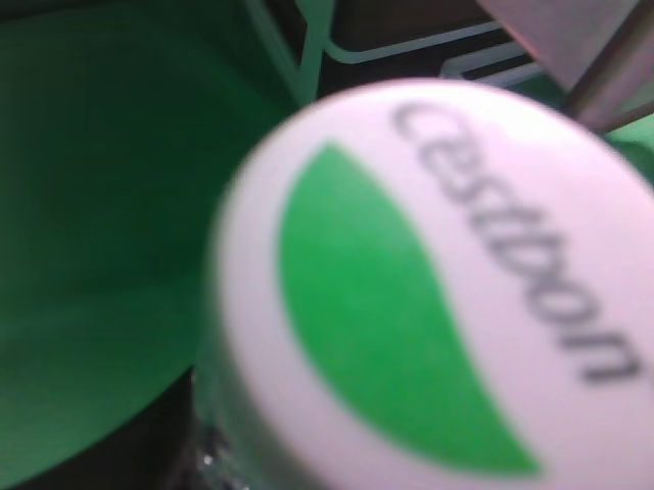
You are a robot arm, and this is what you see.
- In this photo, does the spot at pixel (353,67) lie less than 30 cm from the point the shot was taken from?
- No.
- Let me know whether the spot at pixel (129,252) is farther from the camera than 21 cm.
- Yes.
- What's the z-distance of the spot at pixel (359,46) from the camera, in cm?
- 38.8 cm.
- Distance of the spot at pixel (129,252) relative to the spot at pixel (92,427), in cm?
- 12.6 cm.
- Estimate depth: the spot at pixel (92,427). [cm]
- 33.1 cm.
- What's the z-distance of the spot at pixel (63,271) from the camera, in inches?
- 14.8 in.
